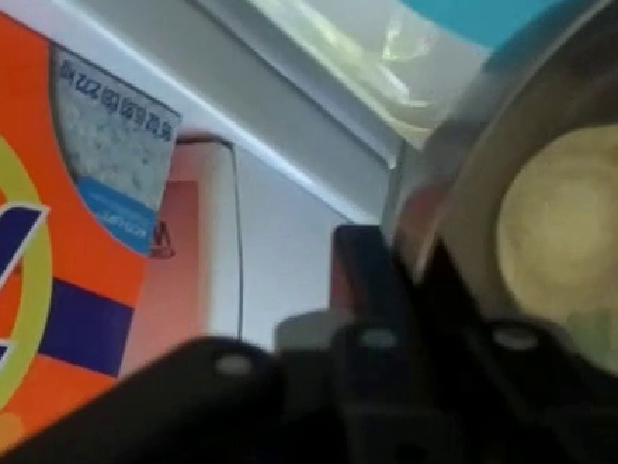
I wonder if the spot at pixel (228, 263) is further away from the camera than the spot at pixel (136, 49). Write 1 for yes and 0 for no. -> 1
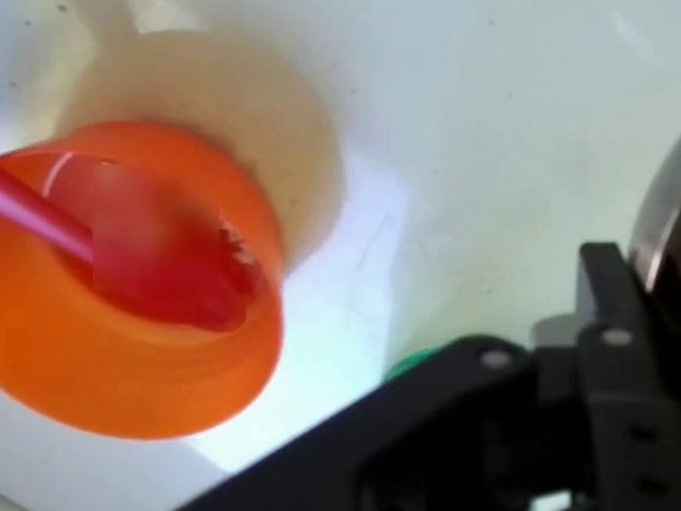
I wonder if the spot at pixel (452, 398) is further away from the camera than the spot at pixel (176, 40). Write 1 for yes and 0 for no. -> 0
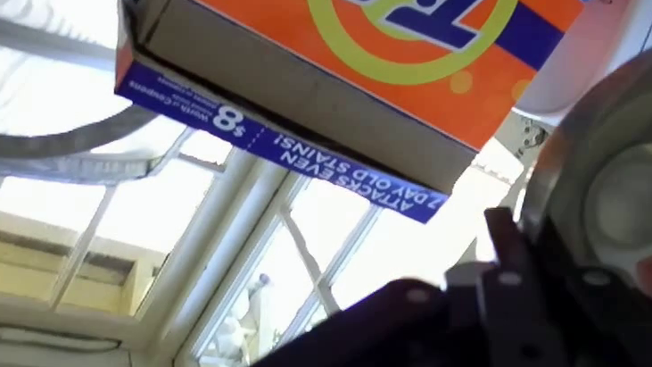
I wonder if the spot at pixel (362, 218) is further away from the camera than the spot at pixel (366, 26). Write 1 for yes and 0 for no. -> 1
